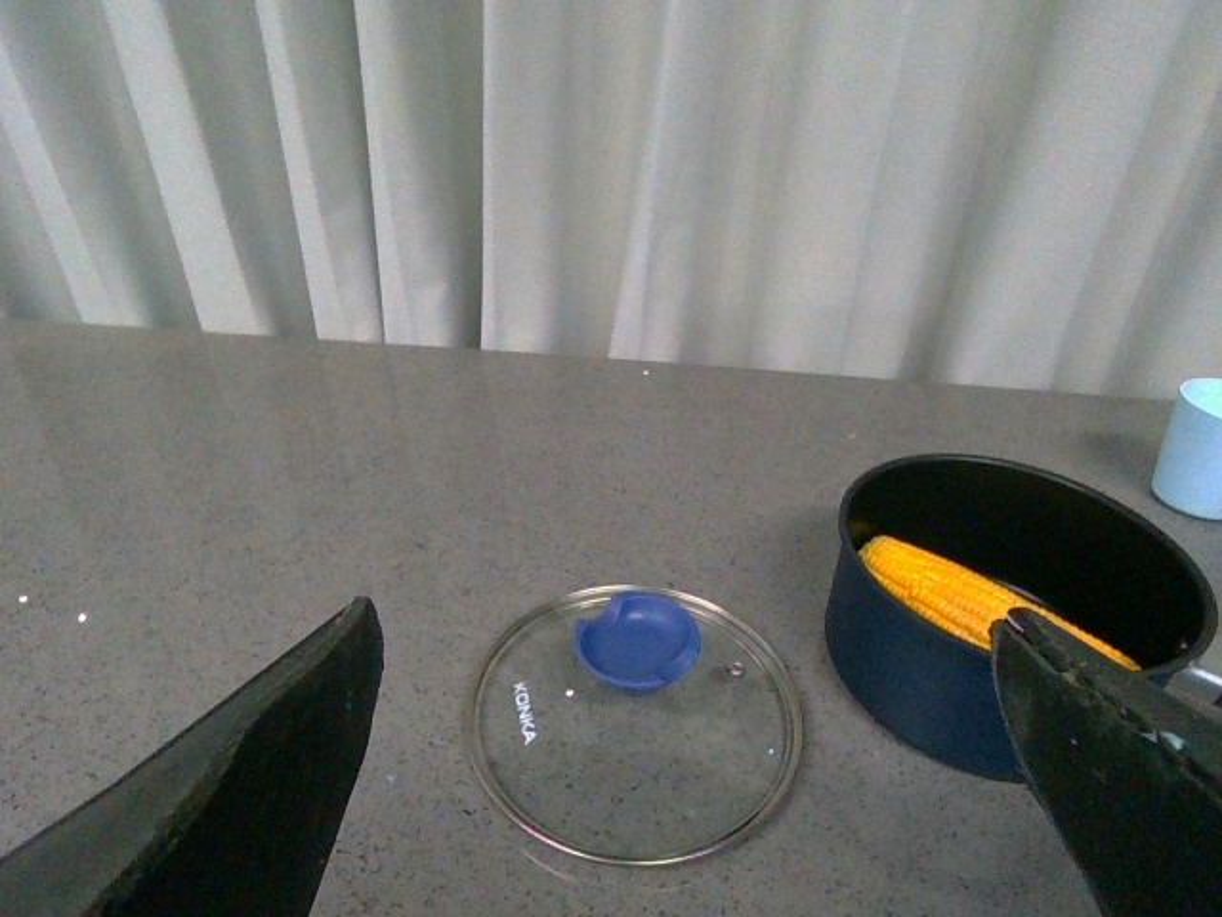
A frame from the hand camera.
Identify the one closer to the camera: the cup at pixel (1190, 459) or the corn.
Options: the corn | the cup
the corn

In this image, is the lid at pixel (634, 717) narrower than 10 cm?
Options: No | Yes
No

